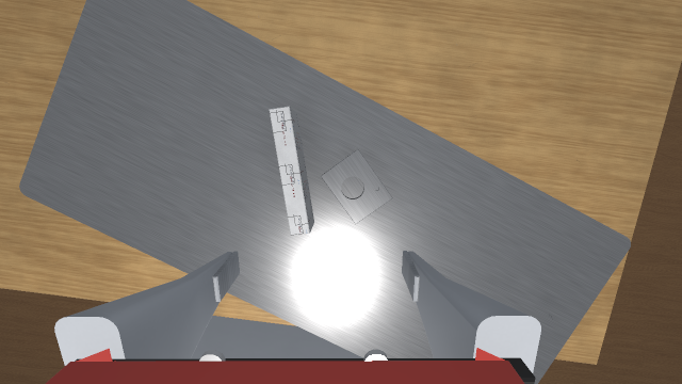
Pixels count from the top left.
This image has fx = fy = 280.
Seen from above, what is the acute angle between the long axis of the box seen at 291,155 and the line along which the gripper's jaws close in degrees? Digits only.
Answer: 82
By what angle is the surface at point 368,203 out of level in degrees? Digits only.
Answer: 0
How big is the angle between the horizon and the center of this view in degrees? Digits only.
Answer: 83
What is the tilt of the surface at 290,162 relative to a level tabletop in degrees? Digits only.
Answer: 0
